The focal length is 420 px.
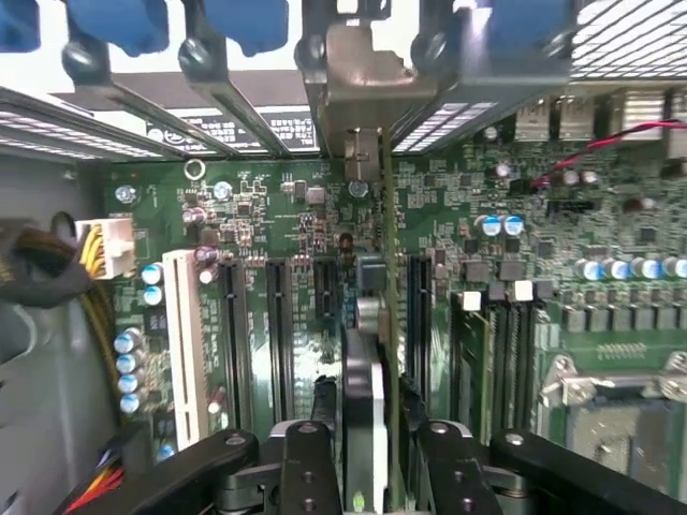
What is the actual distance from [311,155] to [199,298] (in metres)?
0.079

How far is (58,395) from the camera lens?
160 mm

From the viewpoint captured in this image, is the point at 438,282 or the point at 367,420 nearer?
the point at 367,420

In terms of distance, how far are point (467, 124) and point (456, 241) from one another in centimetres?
8.0

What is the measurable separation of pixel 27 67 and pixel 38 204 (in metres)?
0.097

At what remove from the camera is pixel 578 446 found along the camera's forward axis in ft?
0.651

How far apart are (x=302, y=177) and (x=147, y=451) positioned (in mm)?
139

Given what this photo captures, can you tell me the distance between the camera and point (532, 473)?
0.090 m

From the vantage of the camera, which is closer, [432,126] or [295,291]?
[432,126]

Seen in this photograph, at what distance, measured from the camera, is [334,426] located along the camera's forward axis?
4.47 inches

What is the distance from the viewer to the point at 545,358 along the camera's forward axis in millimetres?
194

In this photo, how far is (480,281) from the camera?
0.608 feet

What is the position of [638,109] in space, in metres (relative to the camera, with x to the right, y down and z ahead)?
(0.109, -0.056, 0.154)

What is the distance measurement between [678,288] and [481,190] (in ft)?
0.338

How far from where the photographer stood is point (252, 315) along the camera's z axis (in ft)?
0.618

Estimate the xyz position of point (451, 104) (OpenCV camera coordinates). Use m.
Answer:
(0.023, -0.033, 0.089)

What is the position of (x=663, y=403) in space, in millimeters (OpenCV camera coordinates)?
(151, 67, 197)

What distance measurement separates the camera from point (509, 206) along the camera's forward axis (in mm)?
185

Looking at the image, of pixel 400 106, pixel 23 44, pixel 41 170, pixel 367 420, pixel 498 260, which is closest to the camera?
pixel 23 44

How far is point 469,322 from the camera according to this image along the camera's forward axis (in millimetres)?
174

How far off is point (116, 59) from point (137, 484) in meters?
0.079

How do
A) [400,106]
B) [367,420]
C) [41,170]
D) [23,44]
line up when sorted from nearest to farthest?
[23,44] < [400,106] < [367,420] < [41,170]

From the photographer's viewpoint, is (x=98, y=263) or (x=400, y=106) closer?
(x=400, y=106)
